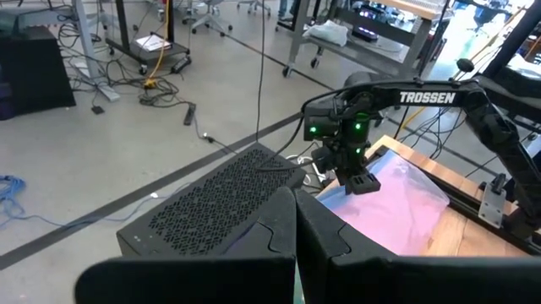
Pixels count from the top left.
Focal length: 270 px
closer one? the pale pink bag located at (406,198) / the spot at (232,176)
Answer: The pale pink bag located at (406,198).
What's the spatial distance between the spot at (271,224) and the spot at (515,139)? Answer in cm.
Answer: Approximately 59.4 centimetres.
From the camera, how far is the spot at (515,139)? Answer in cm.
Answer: Approximately 48.0 centimetres.
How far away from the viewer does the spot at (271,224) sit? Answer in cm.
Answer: Approximately 7.3 centimetres.
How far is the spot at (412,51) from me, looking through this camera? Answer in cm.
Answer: Approximately 221.8 centimetres.
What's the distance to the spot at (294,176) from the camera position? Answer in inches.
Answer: Approximately 39.0 inches.
